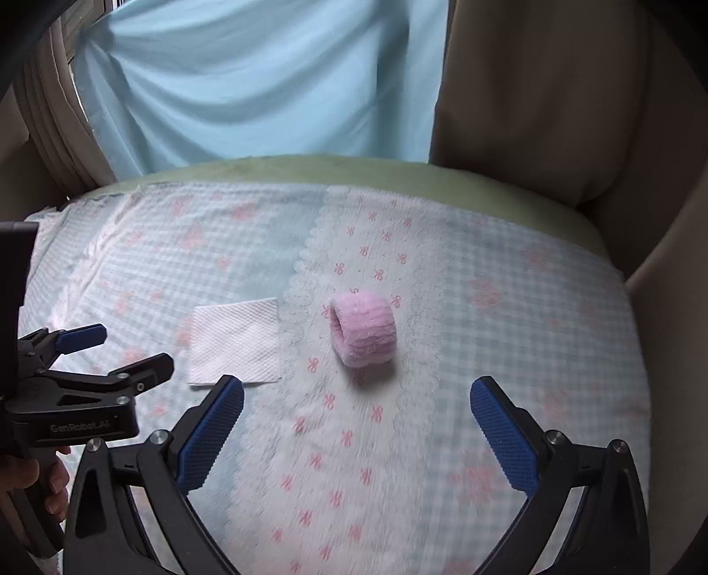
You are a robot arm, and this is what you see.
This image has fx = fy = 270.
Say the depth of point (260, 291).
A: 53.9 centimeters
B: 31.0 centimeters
B

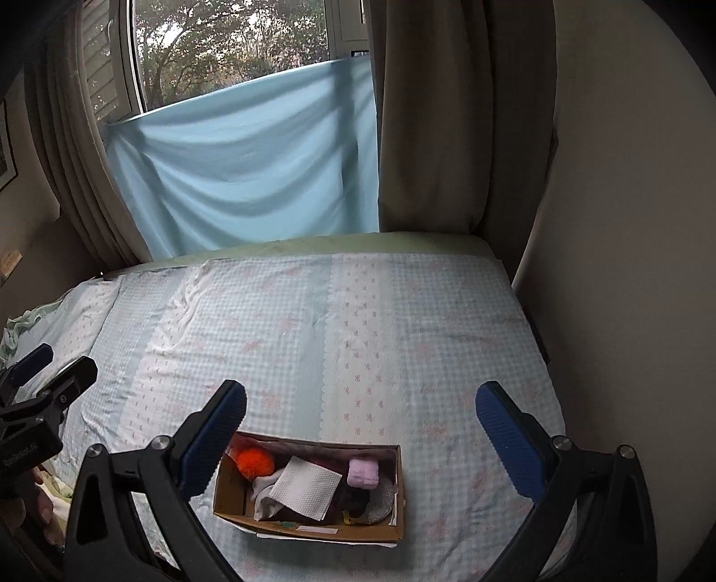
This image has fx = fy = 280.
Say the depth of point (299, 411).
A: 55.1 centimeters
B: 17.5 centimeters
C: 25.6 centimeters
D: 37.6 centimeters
A

